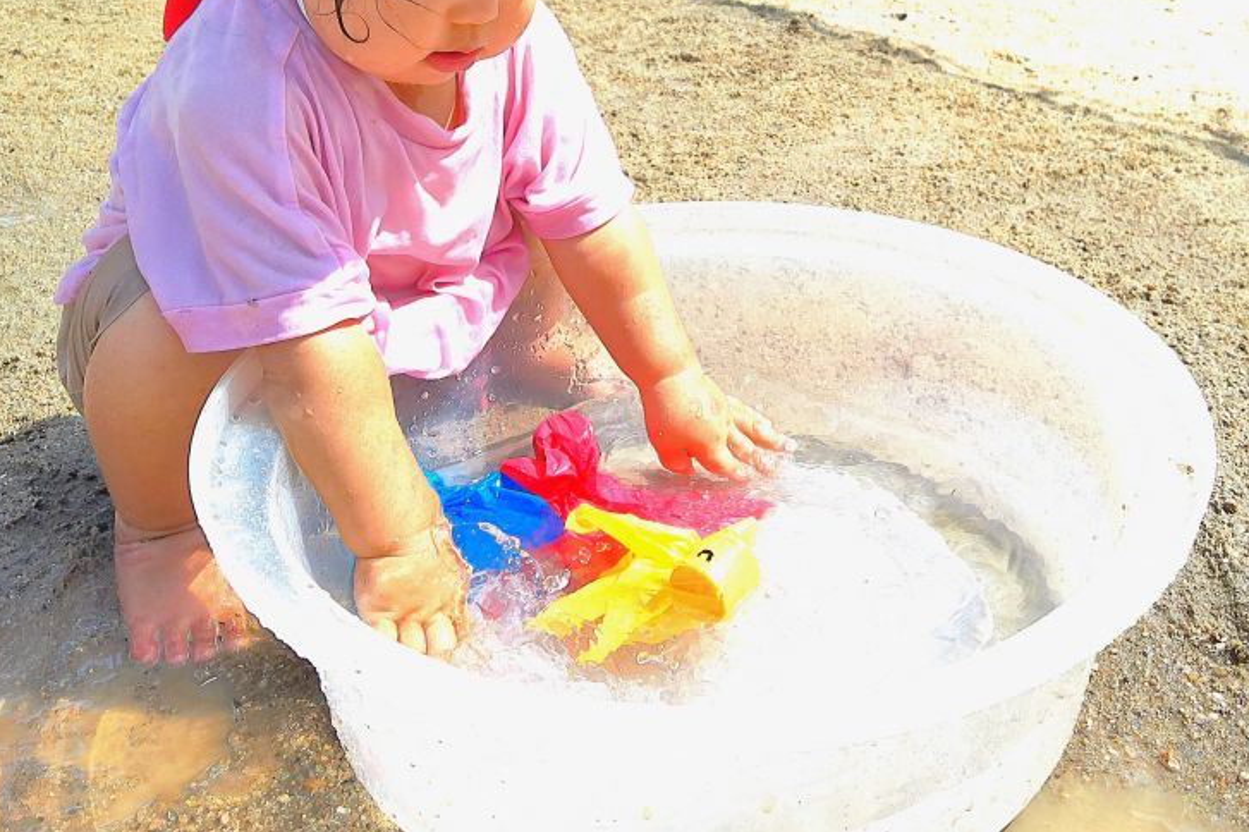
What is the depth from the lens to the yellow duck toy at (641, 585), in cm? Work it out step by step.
Opposite edges: (549, 603), (744, 603)
True size across the line of sight ≈ 16.1 cm
Apparent size = 744 − 549 = 195 px
Focal length ≈ 1600 px
Distance from the camera = focal length × true size ÷ apparent size = 1600 × 16.1 ÷ 195 = 132.1 cm
